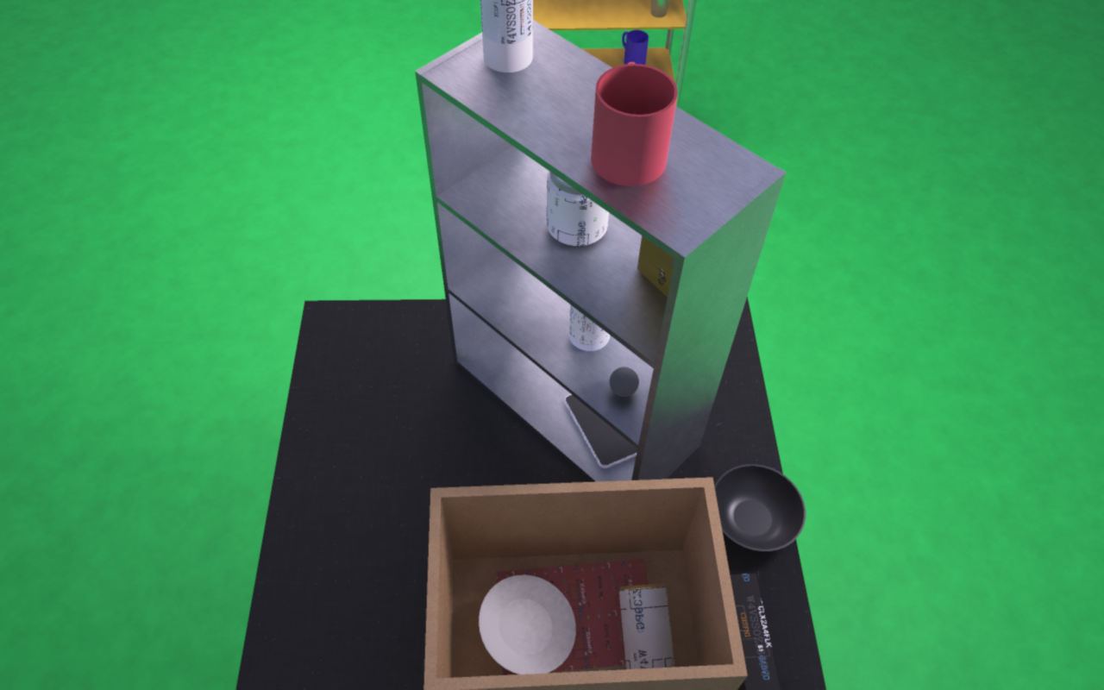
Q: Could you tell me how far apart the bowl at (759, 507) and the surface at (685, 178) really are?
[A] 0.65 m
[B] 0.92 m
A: A
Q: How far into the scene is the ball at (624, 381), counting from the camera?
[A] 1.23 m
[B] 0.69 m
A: A
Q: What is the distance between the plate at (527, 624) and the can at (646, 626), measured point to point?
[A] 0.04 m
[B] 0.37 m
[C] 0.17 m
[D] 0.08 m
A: C
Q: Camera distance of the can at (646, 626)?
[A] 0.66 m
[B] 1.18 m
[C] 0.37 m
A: B
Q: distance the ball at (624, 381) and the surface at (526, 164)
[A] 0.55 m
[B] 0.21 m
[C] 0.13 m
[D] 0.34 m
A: D
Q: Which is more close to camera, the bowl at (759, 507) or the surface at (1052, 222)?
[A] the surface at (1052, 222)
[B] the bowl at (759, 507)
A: B
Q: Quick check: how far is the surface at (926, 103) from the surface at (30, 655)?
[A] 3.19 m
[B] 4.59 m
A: A
